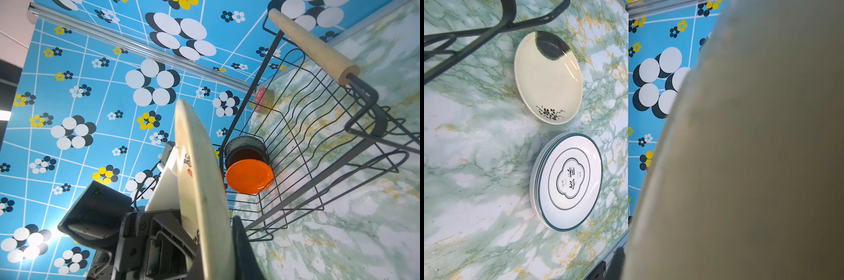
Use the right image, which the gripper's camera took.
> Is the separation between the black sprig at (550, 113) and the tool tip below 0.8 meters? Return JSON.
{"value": true}
